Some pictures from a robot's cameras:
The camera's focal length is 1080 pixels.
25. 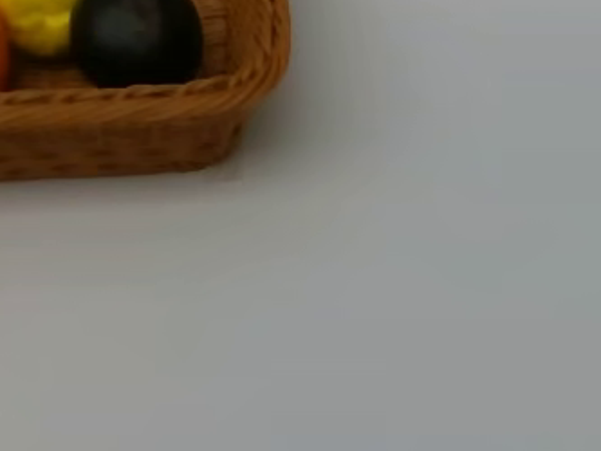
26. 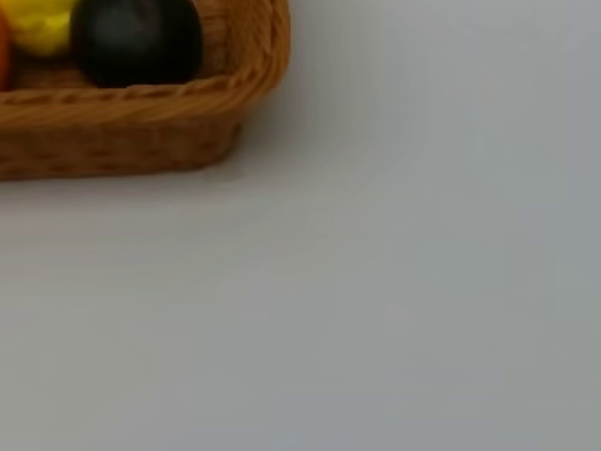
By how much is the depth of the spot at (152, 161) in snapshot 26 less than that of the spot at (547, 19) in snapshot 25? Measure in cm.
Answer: 8.6 cm
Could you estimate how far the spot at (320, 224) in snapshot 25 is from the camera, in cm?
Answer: approximately 51.1 cm
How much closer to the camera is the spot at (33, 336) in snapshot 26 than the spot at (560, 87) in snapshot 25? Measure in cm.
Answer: 10.0 cm
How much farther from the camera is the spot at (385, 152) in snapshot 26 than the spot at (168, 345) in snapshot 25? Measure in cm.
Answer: 8.0 cm
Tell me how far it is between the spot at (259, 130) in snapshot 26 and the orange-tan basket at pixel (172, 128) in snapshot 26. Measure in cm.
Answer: approximately 6.7 cm
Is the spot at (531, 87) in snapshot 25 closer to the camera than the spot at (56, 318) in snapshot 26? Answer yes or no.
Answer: no
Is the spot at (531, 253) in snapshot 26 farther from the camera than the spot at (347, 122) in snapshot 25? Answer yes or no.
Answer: no
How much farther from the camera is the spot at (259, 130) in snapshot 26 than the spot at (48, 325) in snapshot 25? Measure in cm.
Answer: 8.5 cm
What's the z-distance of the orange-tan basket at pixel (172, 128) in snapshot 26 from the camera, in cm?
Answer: approximately 50.6 cm
